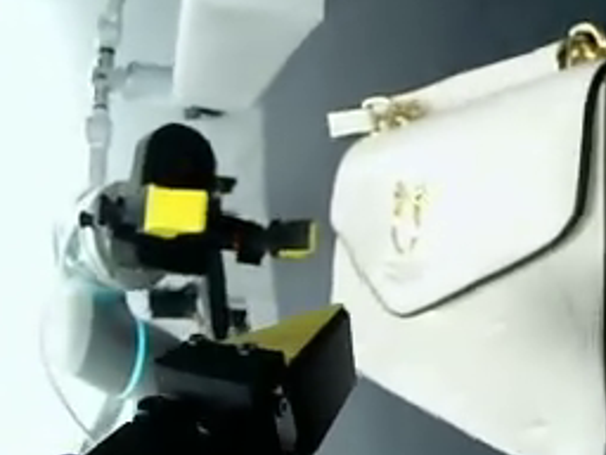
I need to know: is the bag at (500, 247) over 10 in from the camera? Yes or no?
No.

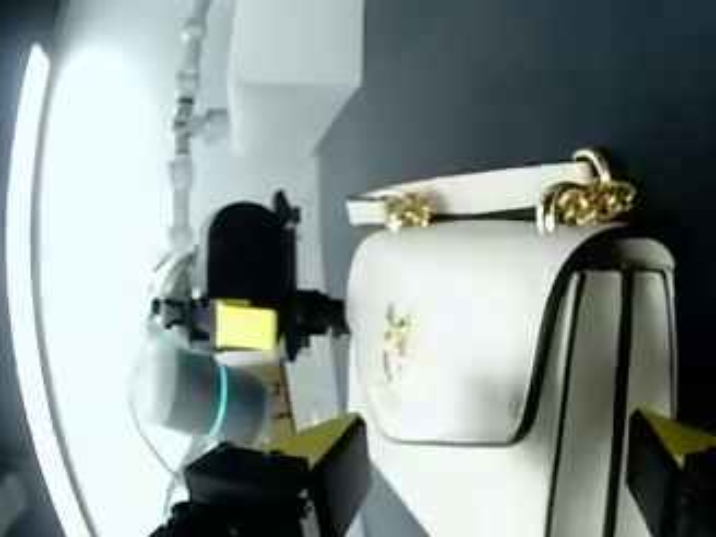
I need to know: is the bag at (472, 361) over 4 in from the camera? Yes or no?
Yes.

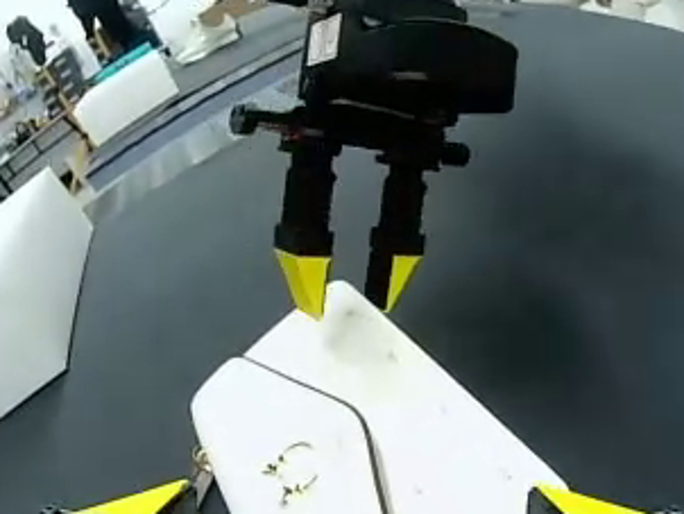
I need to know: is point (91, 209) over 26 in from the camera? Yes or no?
Yes.

